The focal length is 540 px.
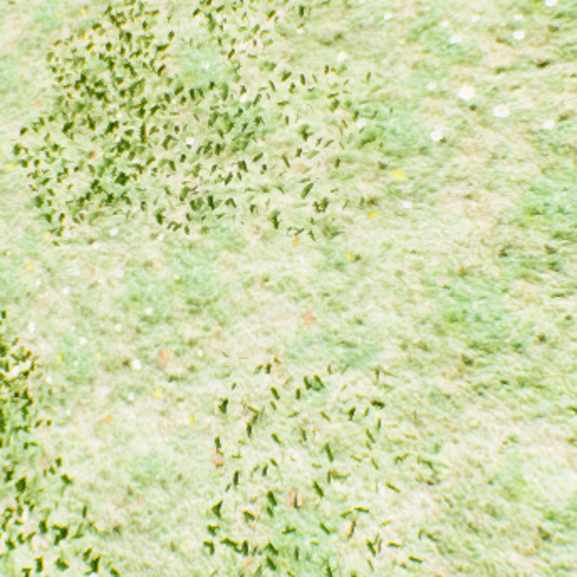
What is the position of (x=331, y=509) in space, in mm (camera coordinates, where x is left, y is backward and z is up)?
(-256, -3890, -1427)

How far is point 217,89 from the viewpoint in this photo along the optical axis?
472 centimetres

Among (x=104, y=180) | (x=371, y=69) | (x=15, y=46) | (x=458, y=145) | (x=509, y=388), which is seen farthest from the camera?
(x=15, y=46)

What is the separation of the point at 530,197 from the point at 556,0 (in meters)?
1.48

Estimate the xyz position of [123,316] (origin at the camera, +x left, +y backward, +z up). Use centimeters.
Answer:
(146, -467, -22)

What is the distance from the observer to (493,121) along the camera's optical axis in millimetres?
3880

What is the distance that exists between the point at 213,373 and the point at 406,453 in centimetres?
150

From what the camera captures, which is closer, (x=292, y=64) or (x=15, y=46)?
(x=292, y=64)

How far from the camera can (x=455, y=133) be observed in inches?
156

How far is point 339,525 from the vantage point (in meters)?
3.86

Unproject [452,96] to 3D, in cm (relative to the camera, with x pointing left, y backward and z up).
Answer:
(-121, -400, 146)

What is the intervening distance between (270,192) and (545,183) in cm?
197

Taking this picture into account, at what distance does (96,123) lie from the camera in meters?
5.16

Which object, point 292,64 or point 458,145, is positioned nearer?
point 458,145

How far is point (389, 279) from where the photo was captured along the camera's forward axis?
397cm

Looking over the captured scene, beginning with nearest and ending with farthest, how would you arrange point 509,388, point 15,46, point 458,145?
point 509,388 < point 458,145 < point 15,46

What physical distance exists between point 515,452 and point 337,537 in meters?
1.26

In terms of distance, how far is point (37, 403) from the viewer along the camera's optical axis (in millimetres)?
4835

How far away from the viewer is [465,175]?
3.90 m

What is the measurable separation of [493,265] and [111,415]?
3191 mm

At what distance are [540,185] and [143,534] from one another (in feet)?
12.6

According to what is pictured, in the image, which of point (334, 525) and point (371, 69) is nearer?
point (334, 525)

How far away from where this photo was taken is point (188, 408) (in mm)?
4337
